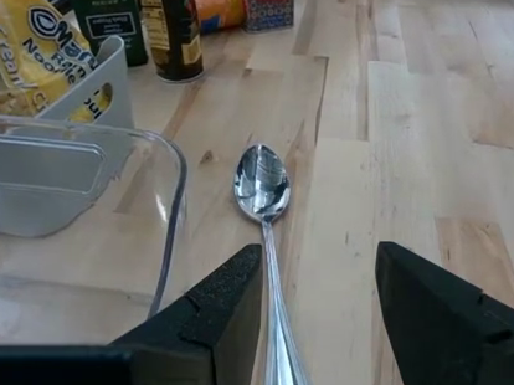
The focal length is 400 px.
**How far to go forward till I'm level with the spoon at (262, 189)?**
0.157 m

**Measure the sideways offset of the spoon at (262, 189) from the jaws.**
left by 0.025 m

